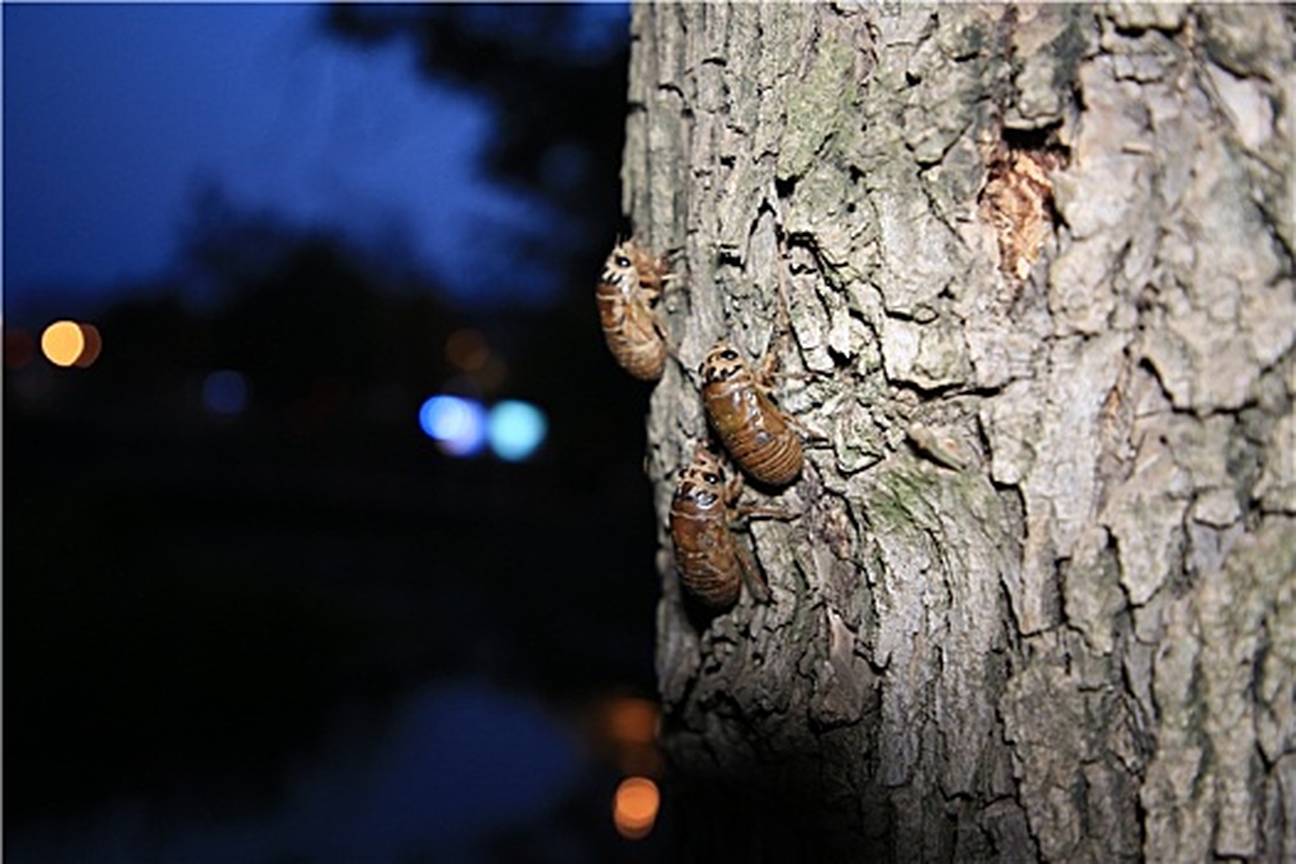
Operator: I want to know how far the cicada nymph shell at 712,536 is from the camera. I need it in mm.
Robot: 239 millimeters
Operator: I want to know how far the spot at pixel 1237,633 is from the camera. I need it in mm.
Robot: 189 millimeters
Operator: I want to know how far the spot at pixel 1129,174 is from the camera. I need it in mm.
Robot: 189 millimeters
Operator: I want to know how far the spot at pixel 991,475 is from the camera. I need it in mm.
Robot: 201 millimeters
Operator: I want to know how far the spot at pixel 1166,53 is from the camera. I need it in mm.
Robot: 189 millimeters
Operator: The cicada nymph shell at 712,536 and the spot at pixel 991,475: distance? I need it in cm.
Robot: 5.8 centimeters
